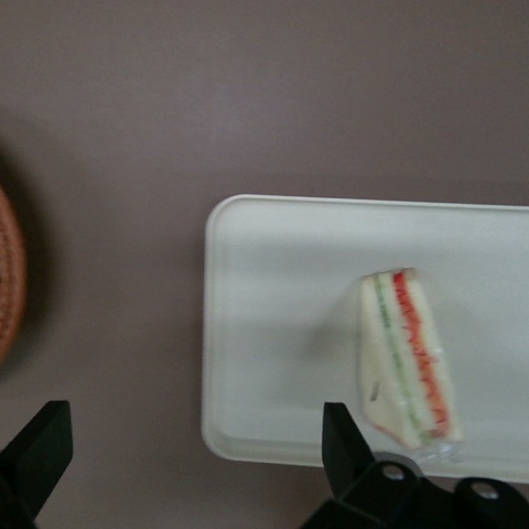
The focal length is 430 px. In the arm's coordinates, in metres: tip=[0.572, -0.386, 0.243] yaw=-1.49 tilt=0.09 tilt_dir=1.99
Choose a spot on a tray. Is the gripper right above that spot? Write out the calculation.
Tray: pixel (287, 263)
Going straight down, the gripper lands at: (240, 275)
Offset right in the image: about 0.043 m
Offset up in the image: about 0.012 m
Image right, in the arm's axes = (cos(yaw), sin(yaw)) = (cos(-1.49), sin(-1.49)) = (0.081, -0.997)
Image up, in the arm's axes = (-sin(yaw), cos(yaw)) = (0.997, 0.081)
Move = offset right * image right + offset up * image up = 0.043 * (0.081, -0.997) + 0.012 * (0.997, 0.081) = (0.015, -0.042) m
New position = tip + move = (0.572, -0.386) + (0.015, -0.042) = (0.587, -0.428) m
Length of the move = sqrt(0.015^2 + (-0.042)^2) = 0.045 m
Lined up (within 0.02 m)? 0.045 >= 0.02, so no
